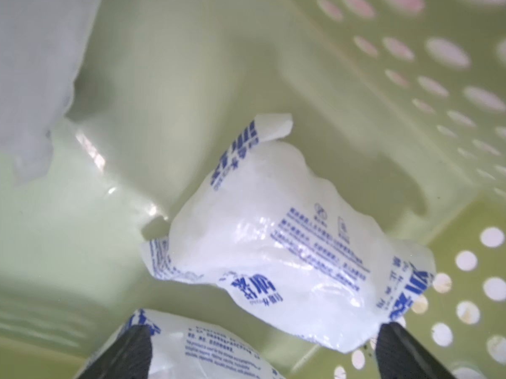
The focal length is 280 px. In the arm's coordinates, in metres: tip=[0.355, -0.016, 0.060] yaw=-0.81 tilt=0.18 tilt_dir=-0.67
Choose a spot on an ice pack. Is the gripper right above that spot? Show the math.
Ice pack: pixel (280, 257)
Where the gripper would land: (256, 296)
Error right in the picture ≈ 0.008 m
Error up in the picture ≈ 0.023 m
Picture right, in the arm's axes = (cos(yaw), sin(yaw)) = (cos(-0.81), sin(-0.81)) = (0.689, -0.724)
Picture up, in the arm's axes = (-sin(yaw), cos(yaw)) = (0.724, 0.689)
Move = error right · picture right + error up · picture up = 0.008 · (0.689, -0.724) + 0.023 · (0.724, 0.689) = (0.022, 0.010) m
Target = tip + move = (0.355, -0.016) + (0.022, 0.010) = (0.377, -0.006) m
Length of the move = √(0.022² + 0.010²) = 0.024 m
Lined up (within 0.02 m)? 0.024 ≥ 0.02, so no
